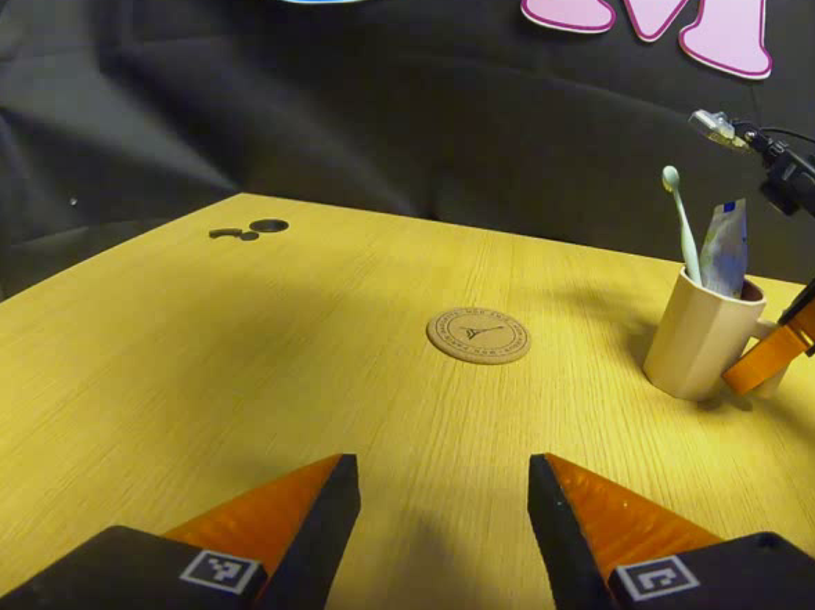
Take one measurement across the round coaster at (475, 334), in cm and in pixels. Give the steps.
True span ≈ 9.0 cm
Opposite edges: (428, 335), (527, 335)
Apparent span = 527 - 428 = 99 px
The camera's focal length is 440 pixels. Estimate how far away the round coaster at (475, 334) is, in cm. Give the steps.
Depth = focal length × true span / apparent span = 440 × 9.0 / 99 = 40.0 cm
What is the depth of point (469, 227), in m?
0.653
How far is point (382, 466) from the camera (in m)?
0.230
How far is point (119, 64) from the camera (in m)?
0.488
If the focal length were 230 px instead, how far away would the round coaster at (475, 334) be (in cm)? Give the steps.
Depth = focal length × true span / apparent span = 230 × 9.0 / 99 = 20.9 cm
